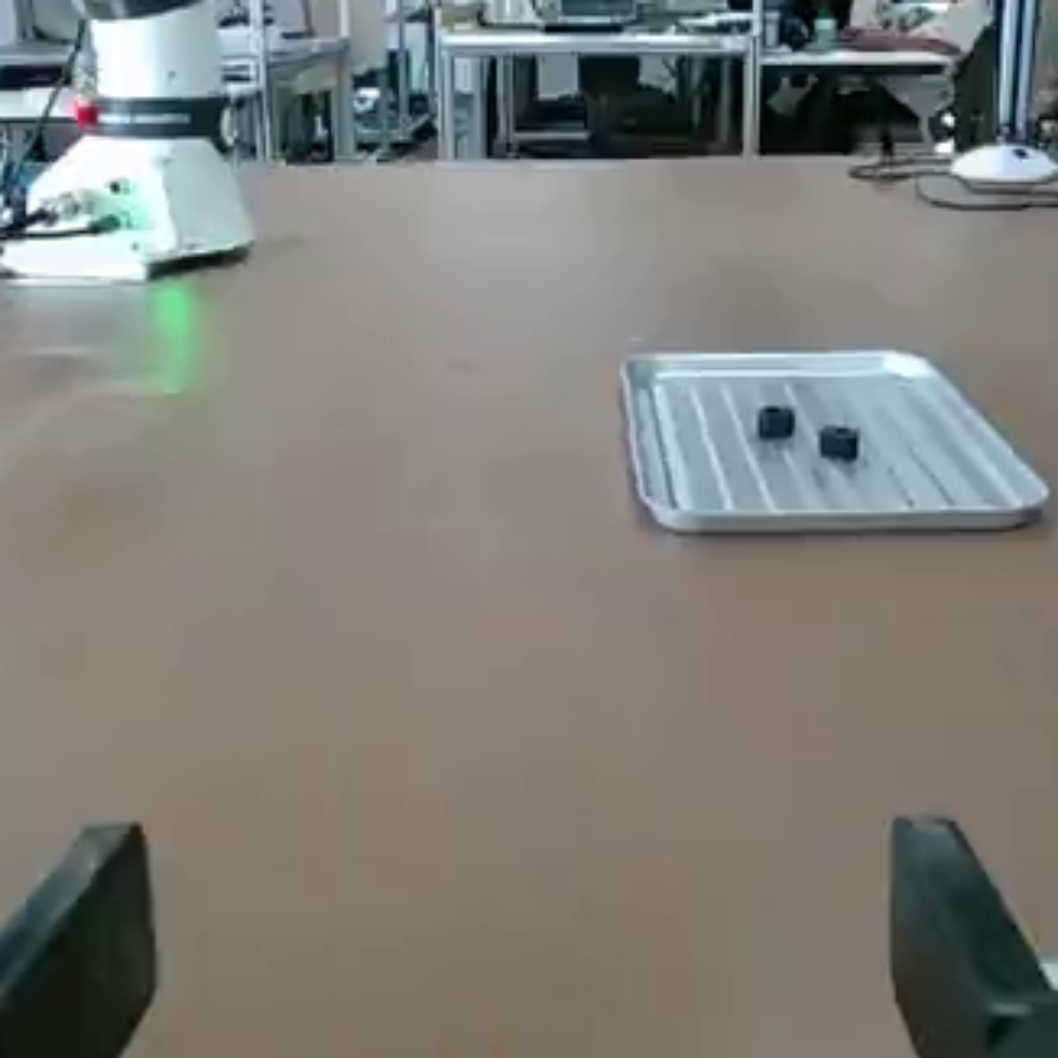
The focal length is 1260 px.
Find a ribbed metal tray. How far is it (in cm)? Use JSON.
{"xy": [933, 468], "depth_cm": 65.4}
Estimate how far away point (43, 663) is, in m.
0.484
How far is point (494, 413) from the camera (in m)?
0.760
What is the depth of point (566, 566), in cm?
56.1
